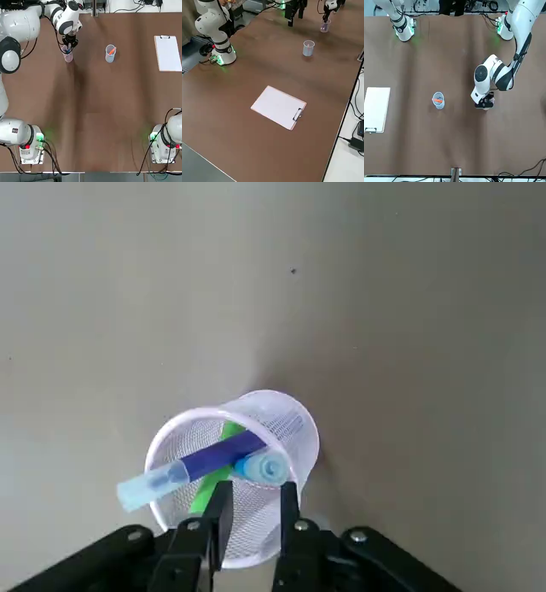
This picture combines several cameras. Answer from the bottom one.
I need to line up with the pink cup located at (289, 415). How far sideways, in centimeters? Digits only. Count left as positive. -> -1.7
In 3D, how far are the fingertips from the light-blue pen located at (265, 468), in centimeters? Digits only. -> 3.2
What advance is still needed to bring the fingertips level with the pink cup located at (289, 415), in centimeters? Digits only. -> 6.9
